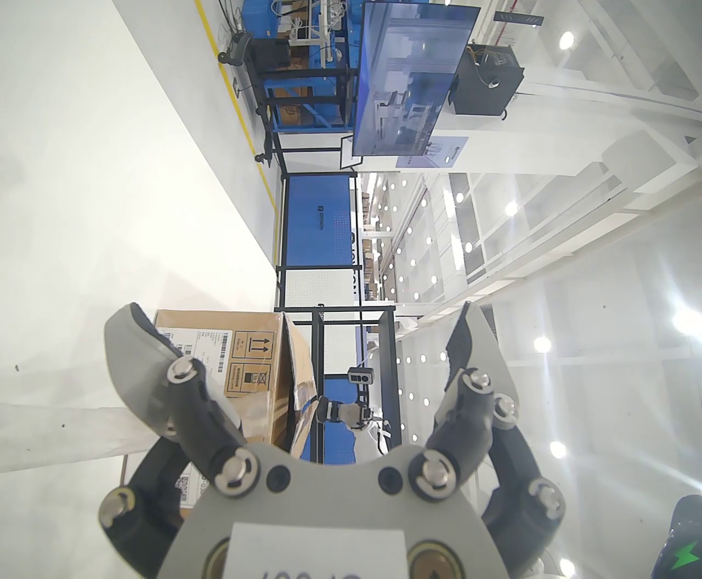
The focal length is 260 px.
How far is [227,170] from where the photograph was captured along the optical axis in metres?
2.012

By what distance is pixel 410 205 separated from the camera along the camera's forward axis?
5668 millimetres

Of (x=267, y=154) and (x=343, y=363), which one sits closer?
(x=267, y=154)

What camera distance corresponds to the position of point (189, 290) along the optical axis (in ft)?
1.313

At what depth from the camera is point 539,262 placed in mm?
4311

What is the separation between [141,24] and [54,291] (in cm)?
160.2

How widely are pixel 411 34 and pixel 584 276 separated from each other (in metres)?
4.371

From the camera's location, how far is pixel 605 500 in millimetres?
3203

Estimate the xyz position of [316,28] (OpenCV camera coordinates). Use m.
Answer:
(-0.178, -2.503, 2.329)

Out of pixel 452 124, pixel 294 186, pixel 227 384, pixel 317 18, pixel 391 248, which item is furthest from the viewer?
pixel 391 248

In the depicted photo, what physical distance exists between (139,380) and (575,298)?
560.3 cm

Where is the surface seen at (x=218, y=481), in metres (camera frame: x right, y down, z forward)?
(-0.027, 0.042, 0.058)

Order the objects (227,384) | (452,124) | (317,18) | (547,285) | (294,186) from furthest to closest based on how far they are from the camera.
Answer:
(547,285), (294,186), (452,124), (317,18), (227,384)

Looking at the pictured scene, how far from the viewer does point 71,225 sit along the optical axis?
0.210 meters

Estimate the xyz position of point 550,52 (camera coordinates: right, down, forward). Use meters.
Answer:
(3.030, -3.405, 3.298)

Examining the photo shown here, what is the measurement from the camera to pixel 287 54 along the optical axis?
6.841 ft

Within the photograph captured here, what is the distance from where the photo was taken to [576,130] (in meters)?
3.185

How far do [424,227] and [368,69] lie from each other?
165.38 inches

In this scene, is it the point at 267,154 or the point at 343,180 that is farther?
the point at 343,180

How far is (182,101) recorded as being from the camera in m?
1.404

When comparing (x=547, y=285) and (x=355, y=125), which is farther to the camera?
(x=547, y=285)

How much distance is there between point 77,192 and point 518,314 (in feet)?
19.060

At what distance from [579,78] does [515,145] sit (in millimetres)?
1445
